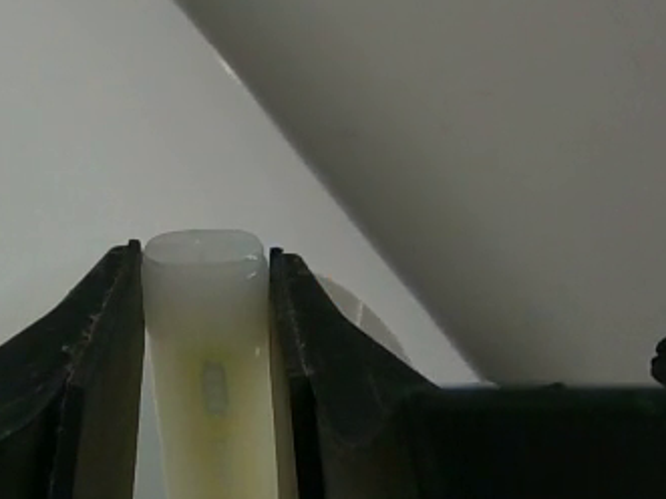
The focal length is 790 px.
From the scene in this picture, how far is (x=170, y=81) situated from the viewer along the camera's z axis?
0.479 m

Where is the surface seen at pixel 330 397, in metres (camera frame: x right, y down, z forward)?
(0.000, 0.015, 0.082)

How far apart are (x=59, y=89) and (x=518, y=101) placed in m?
0.320

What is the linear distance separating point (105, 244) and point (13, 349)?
11.85 inches

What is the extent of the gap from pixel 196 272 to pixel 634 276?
21.14 inches

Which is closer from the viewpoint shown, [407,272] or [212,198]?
[212,198]

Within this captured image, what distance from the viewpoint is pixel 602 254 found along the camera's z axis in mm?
614

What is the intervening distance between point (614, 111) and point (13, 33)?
391 millimetres

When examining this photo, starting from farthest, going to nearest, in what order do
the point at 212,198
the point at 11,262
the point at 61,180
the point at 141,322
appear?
1. the point at 212,198
2. the point at 61,180
3. the point at 11,262
4. the point at 141,322

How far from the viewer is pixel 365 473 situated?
4.5 centimetres

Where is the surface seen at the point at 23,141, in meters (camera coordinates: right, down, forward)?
(-0.153, -0.053, 0.371)

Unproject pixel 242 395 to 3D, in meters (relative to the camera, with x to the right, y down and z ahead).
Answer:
(-0.018, 0.027, 0.152)

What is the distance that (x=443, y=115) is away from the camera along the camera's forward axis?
1.922ft

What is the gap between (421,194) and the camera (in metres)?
0.628

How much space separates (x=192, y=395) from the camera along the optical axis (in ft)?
0.490

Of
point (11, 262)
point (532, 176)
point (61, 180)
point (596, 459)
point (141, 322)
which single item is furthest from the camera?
point (532, 176)

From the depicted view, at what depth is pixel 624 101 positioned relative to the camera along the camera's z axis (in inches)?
21.42

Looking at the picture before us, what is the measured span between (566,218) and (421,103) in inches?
5.37

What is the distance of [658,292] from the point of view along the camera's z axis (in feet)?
2.026

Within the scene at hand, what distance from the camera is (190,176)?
0.458 metres

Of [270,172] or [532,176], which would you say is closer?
[270,172]

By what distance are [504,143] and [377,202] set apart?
11.3 cm

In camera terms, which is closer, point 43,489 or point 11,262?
point 43,489
